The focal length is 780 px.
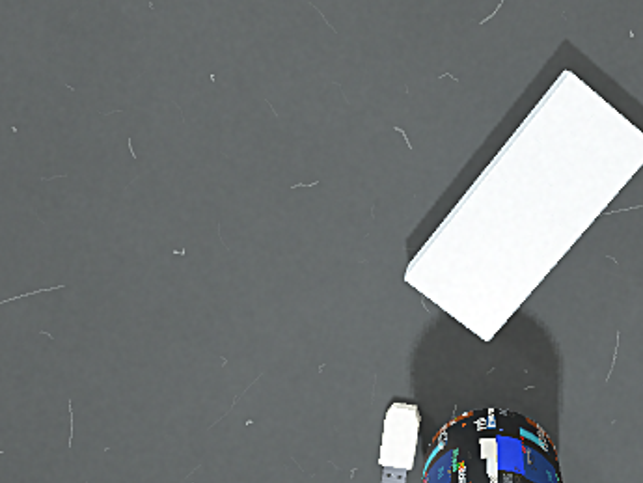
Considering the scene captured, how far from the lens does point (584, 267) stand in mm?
341

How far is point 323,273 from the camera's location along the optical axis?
14.38 inches

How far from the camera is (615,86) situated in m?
0.320

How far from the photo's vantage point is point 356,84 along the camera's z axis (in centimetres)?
34.2

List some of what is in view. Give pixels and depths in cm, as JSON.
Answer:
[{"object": "USB stick", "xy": [399, 442], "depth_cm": 37.0}, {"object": "block", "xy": [528, 206], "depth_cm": 31.5}]

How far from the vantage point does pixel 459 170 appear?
342 mm

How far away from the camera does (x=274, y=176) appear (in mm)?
358

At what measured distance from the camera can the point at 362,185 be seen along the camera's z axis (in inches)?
13.85

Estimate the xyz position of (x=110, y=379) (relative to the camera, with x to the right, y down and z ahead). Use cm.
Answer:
(-10.0, 6.8, 39.9)

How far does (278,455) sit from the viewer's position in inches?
15.48
